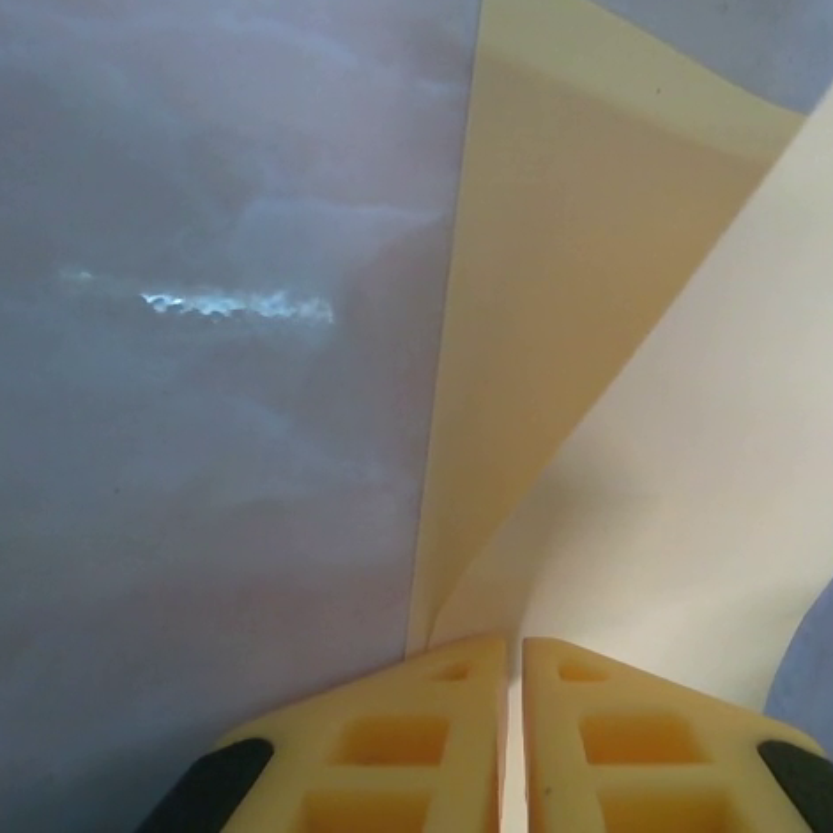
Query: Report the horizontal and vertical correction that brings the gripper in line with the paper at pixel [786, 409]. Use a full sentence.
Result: To point right at the paper at pixel [786, 409], I need to shift 5.2 cm to the right and 1.5 cm up.
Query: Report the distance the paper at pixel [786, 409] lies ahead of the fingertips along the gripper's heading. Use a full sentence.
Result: Along the tool axis, the paper at pixel [786, 409] sits beyond the tool tip by 5.1 cm.
